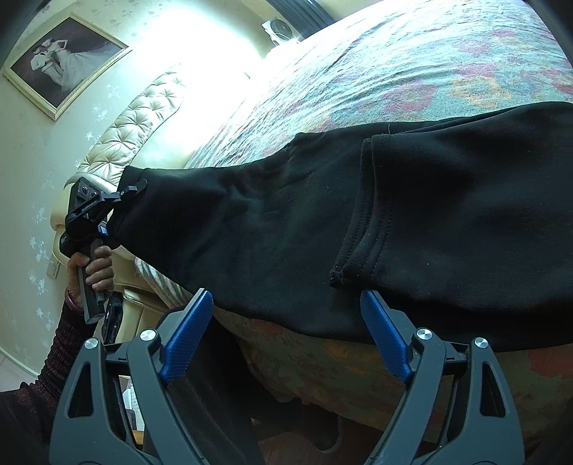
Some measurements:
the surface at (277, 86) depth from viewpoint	0.793 m
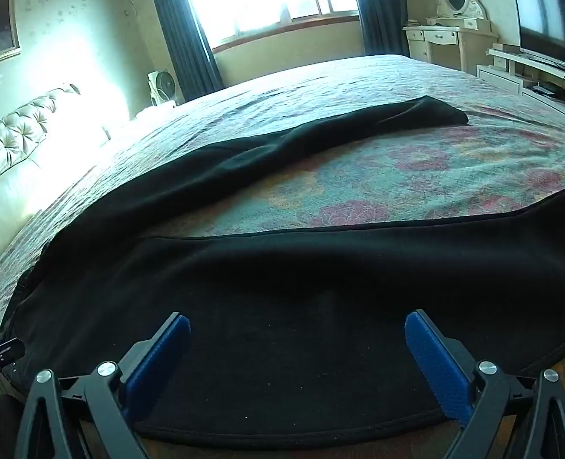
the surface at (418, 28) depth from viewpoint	1.870 m
